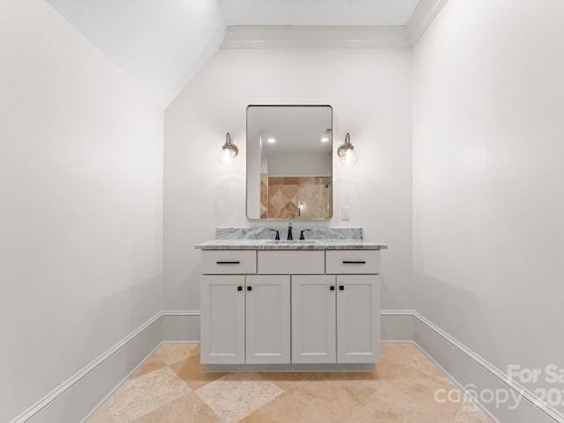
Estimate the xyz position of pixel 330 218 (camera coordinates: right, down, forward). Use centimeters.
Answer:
(43, 7, 235)

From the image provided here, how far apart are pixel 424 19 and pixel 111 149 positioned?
2471mm

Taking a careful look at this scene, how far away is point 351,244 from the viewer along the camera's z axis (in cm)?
183

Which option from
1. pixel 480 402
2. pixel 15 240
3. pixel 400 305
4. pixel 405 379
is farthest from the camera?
pixel 400 305

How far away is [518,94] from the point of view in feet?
4.05

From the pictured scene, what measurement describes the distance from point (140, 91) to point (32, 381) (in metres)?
1.83

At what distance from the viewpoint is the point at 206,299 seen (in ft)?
5.99

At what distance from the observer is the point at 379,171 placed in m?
2.33

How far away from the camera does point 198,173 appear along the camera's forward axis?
2378mm

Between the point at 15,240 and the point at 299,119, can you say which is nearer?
the point at 15,240

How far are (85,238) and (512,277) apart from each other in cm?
224

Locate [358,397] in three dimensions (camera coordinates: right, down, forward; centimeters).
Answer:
(46, 112, 158)

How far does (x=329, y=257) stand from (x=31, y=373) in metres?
1.58

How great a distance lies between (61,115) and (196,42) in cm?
121

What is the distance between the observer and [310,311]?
180 centimetres

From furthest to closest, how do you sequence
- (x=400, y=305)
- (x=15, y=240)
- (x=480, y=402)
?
(x=400, y=305) → (x=480, y=402) → (x=15, y=240)

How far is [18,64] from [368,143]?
2.22 metres

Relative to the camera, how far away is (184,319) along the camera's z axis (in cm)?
235

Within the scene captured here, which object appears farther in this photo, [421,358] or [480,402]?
[421,358]

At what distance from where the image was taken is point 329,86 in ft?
7.74

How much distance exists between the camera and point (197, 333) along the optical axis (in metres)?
2.34

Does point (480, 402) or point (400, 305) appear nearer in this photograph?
point (480, 402)

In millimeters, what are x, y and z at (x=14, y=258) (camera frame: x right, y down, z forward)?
(-1092, 193, 1138)
